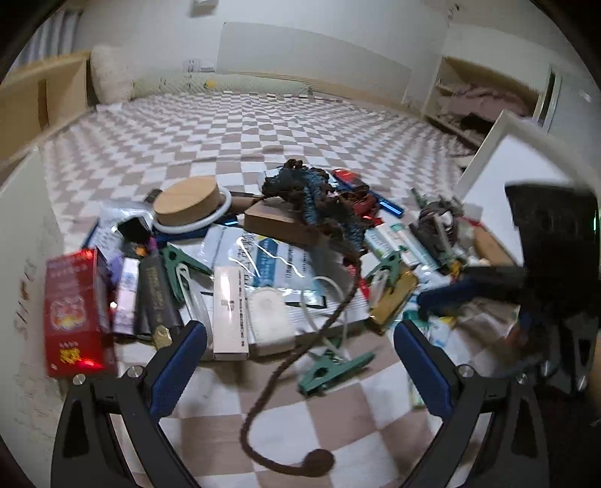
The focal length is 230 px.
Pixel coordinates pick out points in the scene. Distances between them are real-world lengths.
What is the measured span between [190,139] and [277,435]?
0.505 metres

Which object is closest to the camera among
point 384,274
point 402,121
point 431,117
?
point 384,274

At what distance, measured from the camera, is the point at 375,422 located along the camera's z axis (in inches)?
4.47

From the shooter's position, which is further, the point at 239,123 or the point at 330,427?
the point at 239,123

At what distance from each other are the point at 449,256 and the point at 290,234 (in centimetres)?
20.3

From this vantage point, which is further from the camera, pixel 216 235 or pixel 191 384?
pixel 216 235

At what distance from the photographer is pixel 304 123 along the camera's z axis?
57.3cm

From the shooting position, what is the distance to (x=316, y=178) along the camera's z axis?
0.163 metres

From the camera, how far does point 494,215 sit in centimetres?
34.9

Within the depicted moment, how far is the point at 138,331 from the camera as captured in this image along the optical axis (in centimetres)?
12.6

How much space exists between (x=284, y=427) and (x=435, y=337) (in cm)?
13.9

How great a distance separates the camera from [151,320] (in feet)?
0.395

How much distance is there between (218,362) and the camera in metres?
0.131

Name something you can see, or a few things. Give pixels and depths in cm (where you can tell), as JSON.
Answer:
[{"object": "checked bedspread", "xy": [210, 443], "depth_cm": 9.1}, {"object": "long pale box", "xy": [229, 308], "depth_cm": 12.6}, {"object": "round wooden lid", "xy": [186, 201], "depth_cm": 18.0}, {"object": "brown cord", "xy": [280, 369]}, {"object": "red pack", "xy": [73, 315]}, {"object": "white oval case", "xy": [269, 319], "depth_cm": 14.3}]

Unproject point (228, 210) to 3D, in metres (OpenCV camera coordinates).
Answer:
(-0.065, -0.044, 0.205)

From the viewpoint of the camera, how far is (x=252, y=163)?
0.345m

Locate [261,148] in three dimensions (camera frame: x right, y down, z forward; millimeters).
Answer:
(-67, -201, 390)

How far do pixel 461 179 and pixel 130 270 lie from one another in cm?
58.7
